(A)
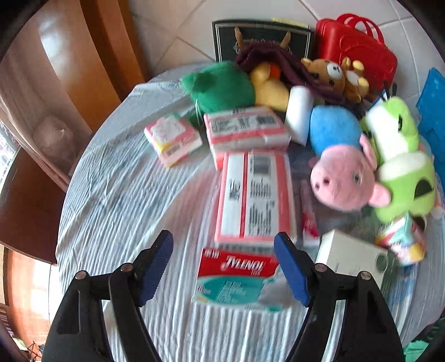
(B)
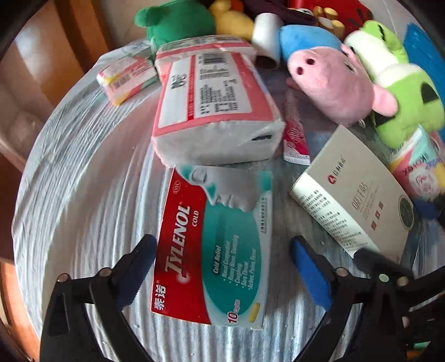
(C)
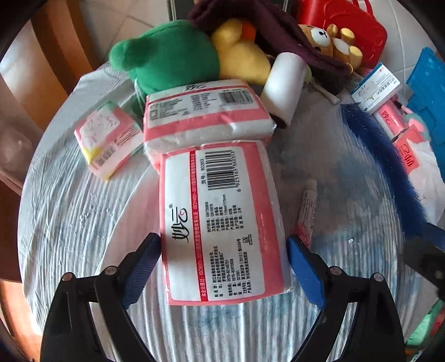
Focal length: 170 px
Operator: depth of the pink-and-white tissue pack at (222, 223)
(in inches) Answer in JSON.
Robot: {"answer_in": 4.1}
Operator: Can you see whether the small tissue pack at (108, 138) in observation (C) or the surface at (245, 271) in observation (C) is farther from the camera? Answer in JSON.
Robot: {"answer": "small tissue pack at (108, 138) in observation (C)"}
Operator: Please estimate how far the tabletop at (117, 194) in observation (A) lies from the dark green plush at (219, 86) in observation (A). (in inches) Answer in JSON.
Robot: {"answer_in": 10.7}
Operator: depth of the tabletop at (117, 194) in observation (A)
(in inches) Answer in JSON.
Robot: {"answer_in": 11.2}
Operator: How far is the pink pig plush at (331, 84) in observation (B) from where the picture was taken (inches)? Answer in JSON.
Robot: {"answer_in": 4.2}
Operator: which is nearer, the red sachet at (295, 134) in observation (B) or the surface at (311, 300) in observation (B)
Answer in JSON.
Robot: {"answer": "surface at (311, 300) in observation (B)"}
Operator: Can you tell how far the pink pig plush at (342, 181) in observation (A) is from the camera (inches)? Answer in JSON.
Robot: {"answer_in": 6.3}
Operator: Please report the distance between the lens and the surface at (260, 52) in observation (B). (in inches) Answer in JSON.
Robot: {"answer_in": 6.5}
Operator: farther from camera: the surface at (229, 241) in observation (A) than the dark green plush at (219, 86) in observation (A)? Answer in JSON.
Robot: {"answer": false}
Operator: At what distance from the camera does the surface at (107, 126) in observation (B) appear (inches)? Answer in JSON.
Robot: {"answer_in": 6.9}
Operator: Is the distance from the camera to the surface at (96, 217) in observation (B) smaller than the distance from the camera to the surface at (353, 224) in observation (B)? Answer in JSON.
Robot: {"answer": false}
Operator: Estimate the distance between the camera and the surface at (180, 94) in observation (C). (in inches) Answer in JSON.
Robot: {"answer_in": 5.7}
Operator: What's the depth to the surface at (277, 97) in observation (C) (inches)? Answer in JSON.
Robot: {"answer_in": 6.1}
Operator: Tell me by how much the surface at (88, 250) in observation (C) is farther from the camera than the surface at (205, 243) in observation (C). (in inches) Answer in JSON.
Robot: {"answer_in": 1.3}
